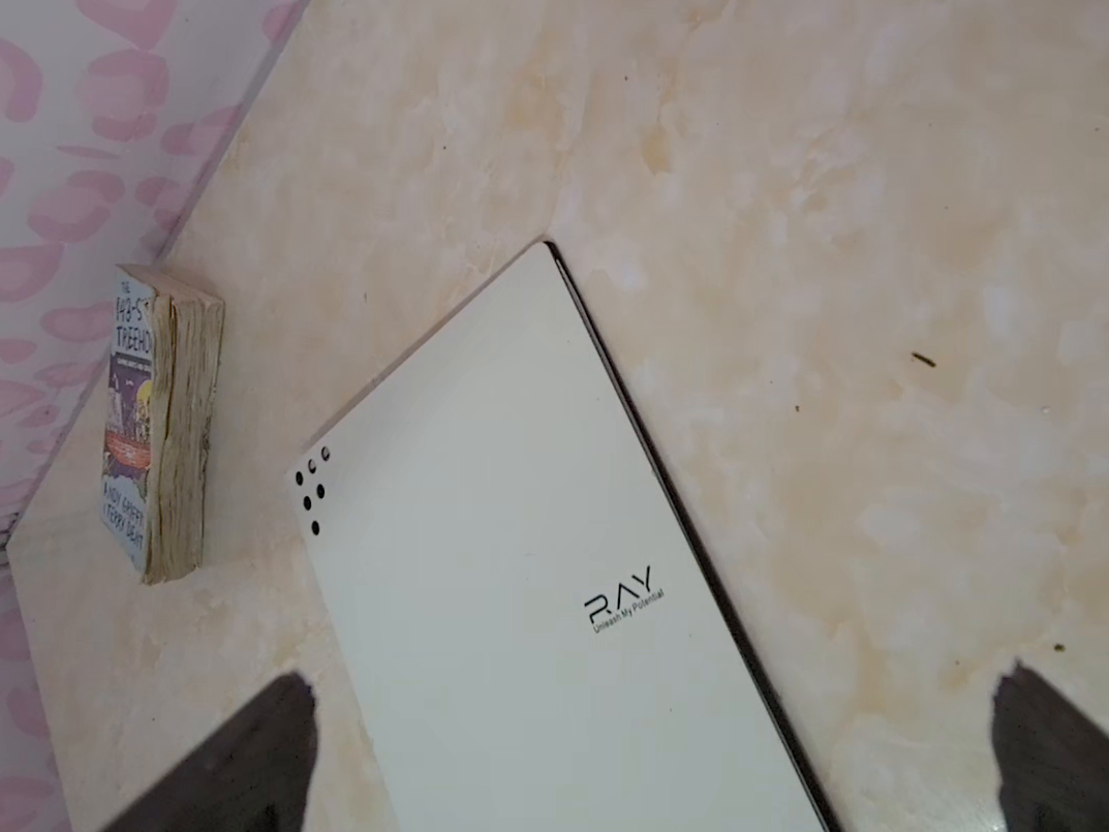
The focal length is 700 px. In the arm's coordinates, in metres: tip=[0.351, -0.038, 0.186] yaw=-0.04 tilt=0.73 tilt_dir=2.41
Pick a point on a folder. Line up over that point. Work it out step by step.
Folder: at (575, 606)
Where the gripper would land: (928, 456)
Gap right in the picture: about -0.156 m
Gap up in the picture: about -0.084 m
Picture right, in the arm's axes = (cos(yaw), sin(yaw)) = (cos(-0.04), sin(-0.04)) = (0.999, -0.040)
Picture up, in the arm's axes = (-sin(yaw), cos(yaw)) = (0.040, 0.999)
Move = gap right * picture right + gap up * picture up = -0.156 * (0.999, -0.040) + (-0.084) * (0.040, 0.999) = (-0.159, -0.078) m
Goal = tip + move = (0.351, -0.038) + (-0.159, -0.078) = (0.192, -0.116) m
Length of the move = sqrt((-0.159)^2 + (-0.078)^2) = 0.177 m
Lined up before moving (within 0.02 m)? 0.177 >= 0.02, so no
